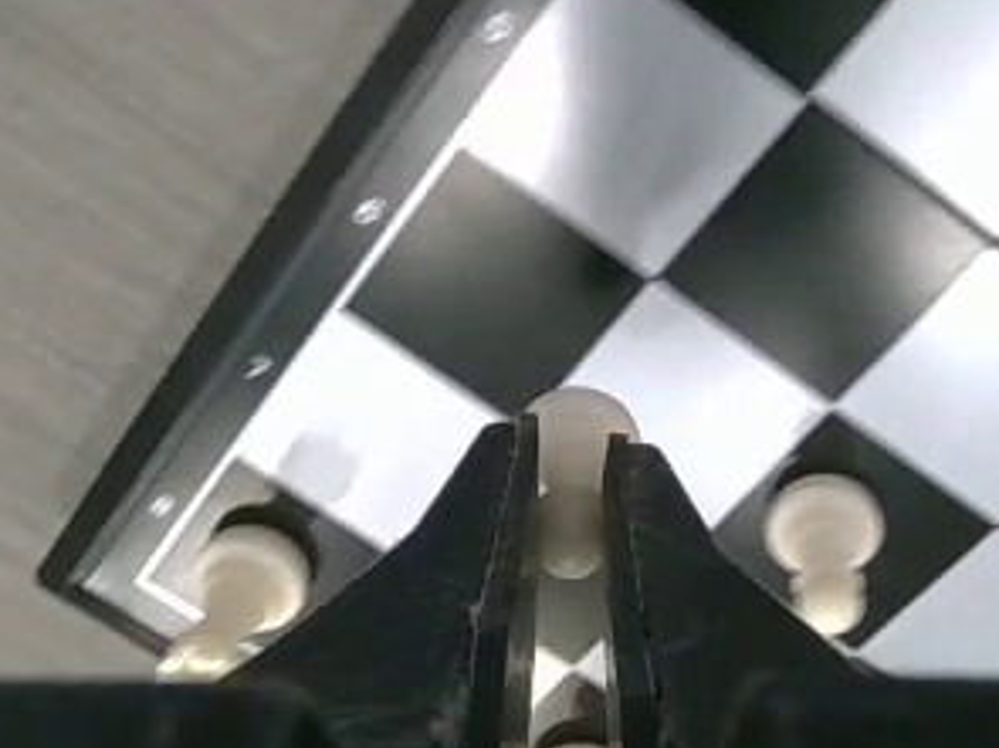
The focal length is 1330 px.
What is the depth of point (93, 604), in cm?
21.8
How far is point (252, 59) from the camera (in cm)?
18.8
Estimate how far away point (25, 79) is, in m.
0.19
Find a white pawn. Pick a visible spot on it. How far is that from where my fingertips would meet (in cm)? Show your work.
Where the fingertips would meet: pixel (569, 466), depth ≈ 14.9 cm
White pawn: pixel (827, 519), depth ≈ 18.6 cm
Forward = object depth - fingertip depth = 18.6 - 14.9 = 3.7 cm
Right of the fingertips ≈ 3.6 cm
Down from the fingertips ≈ 1.2 cm
Distance = √(forward² + right² + down²) = √(3.7² + 3.6² + 1.2²) = 5.3 cm
